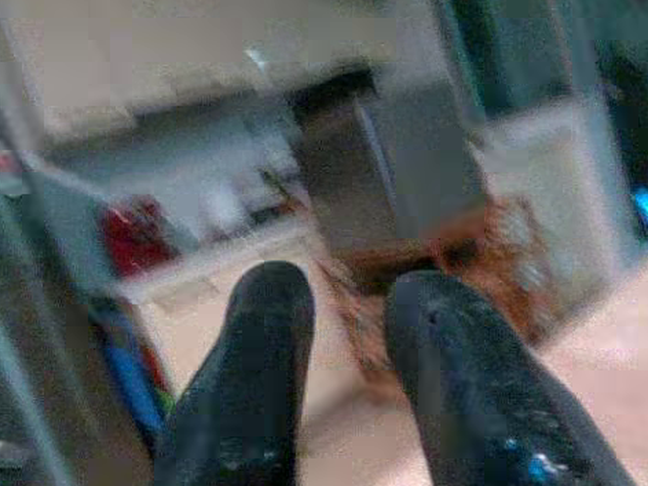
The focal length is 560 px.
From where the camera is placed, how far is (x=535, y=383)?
67mm

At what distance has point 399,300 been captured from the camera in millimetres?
92

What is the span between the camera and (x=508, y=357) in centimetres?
6.9

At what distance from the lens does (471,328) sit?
7.3 centimetres

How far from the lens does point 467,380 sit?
0.067 meters

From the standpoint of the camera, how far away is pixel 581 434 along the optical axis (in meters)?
0.066

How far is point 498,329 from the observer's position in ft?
0.245
